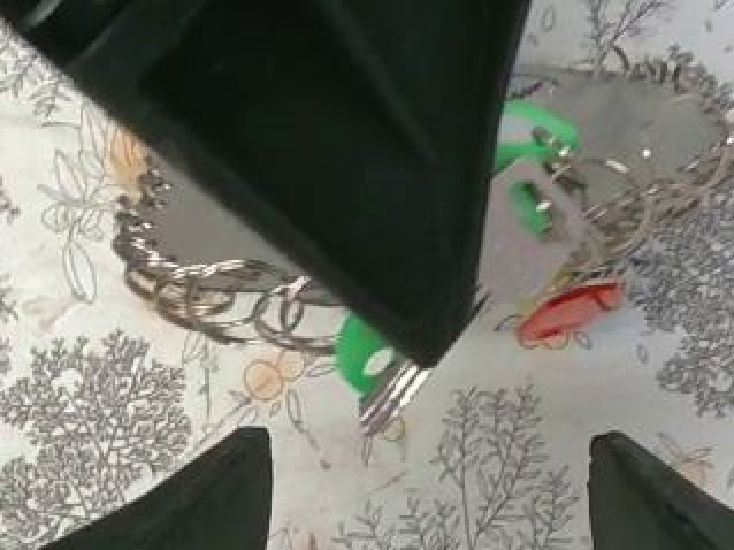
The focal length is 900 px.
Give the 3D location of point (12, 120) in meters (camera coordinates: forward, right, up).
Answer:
(0.297, -0.112, 0.048)

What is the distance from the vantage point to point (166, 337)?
282mm

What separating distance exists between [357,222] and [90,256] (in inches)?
7.23

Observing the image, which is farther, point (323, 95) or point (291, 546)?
point (291, 546)

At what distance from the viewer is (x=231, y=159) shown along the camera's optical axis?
107 millimetres

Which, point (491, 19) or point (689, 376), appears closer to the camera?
point (491, 19)

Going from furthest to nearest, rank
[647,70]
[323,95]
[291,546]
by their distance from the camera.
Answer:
[647,70], [291,546], [323,95]

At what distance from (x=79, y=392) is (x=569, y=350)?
15.2cm

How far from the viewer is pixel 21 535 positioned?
0.893 ft

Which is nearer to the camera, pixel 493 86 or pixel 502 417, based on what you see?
pixel 493 86

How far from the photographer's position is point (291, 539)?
0.27 metres

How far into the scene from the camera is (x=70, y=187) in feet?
0.96

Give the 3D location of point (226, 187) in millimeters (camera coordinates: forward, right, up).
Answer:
(103, -15, 10)

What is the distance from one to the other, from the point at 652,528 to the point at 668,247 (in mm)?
198

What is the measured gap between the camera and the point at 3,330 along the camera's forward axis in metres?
0.28

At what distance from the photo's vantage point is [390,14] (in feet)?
0.37

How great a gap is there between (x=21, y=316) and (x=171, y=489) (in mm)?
189

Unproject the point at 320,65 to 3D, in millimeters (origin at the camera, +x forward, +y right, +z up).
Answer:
(110, -5, 25)

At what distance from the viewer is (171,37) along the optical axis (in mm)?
86

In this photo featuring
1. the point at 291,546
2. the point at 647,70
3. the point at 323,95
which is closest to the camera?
the point at 323,95

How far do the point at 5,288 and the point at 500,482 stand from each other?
0.538 ft

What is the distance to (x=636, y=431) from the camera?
27.4 cm

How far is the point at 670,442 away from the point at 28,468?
197 millimetres
